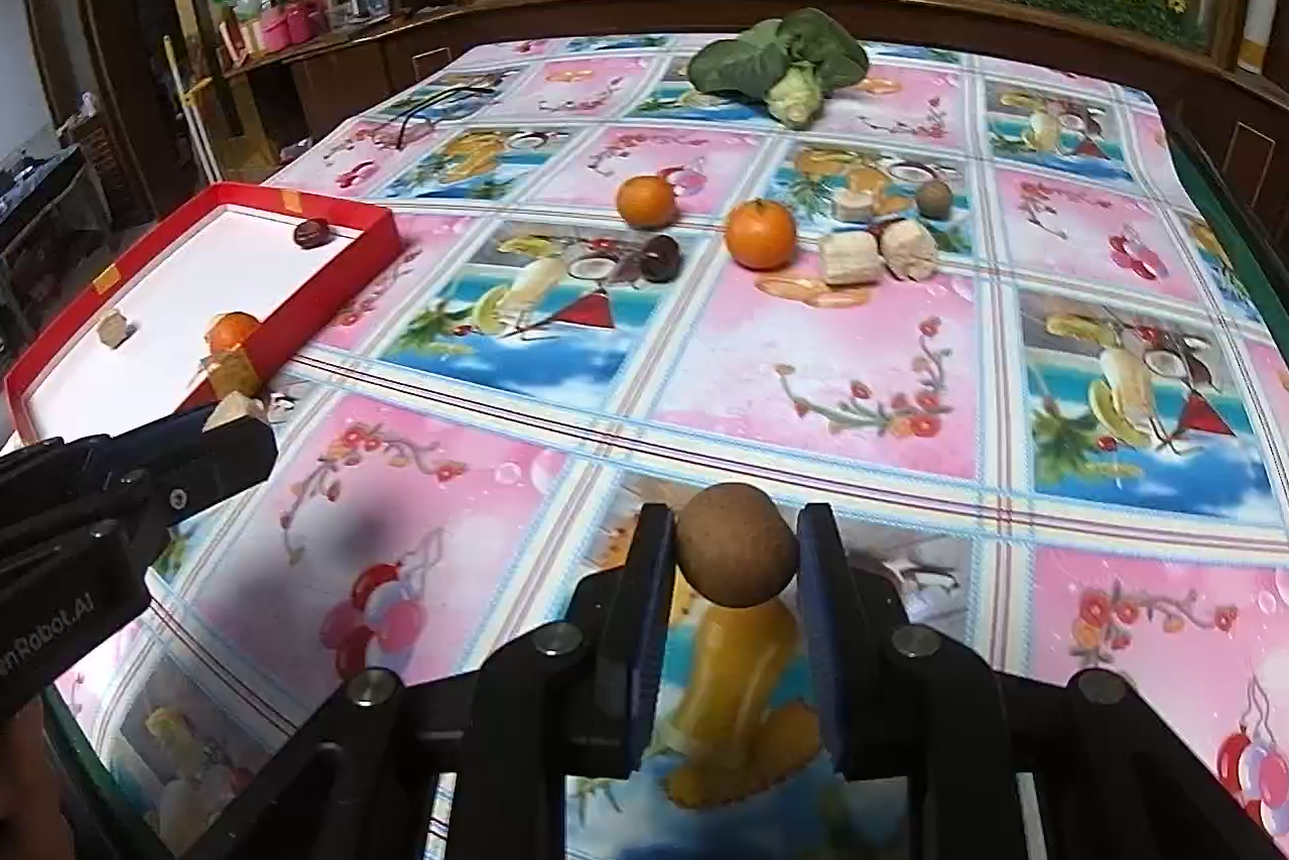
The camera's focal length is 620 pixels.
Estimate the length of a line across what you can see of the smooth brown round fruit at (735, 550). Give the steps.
Real size ~ 2.4 cm
Endpoints: (698, 493), (767, 599)
Size in pixels = sqrt((767 - 698)**2 + (599 - 493)**2) = 126 px
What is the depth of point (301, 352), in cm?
27.2
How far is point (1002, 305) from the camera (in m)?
0.279
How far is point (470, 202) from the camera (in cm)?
37.4
